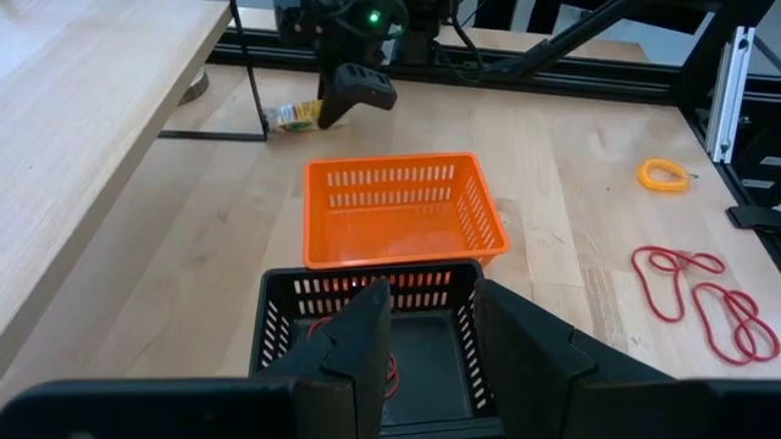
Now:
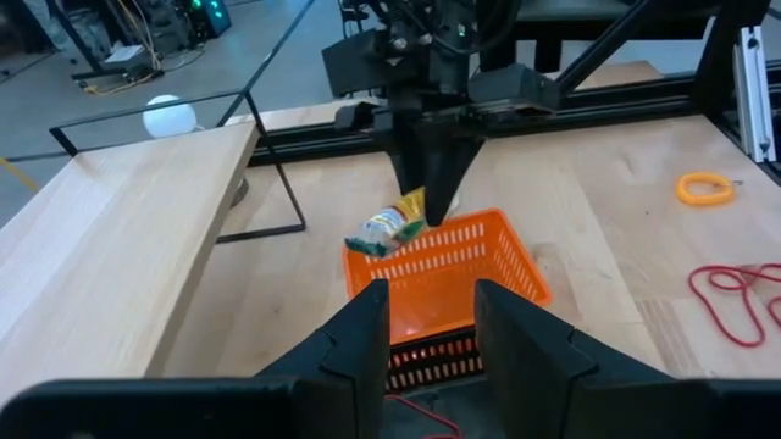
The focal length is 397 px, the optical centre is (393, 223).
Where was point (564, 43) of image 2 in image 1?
[562, 7]
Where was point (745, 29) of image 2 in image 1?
[740, 28]
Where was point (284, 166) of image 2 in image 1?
[256, 70]
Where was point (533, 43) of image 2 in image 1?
[533, 1]
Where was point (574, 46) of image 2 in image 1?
[571, 13]
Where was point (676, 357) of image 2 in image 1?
[606, 323]
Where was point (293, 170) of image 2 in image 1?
[264, 76]
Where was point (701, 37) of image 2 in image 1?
[693, 31]
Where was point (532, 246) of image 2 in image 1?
[495, 199]
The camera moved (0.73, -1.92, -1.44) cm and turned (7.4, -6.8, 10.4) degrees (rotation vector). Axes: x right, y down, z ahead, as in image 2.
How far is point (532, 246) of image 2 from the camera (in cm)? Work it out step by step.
Same point in image 1: (495, 199)
Lens distortion: small
With the camera's turn undone = (495, 199) rotated by (-7.4, 6.8, -10.4) degrees = (545, 227)
Shift in y = 227 - 246 = -19 px
Pixels from centre = 227 - 223 = 4 px
Depth = (focal length · move down - pixels from centre · move ahead) / shift = (397 · (-1.92) - 4 · (-1.44)) / (-19) = (-762.24 - (-5.76)) / (-19) = -756.48 / (-19) = 39.8 cm
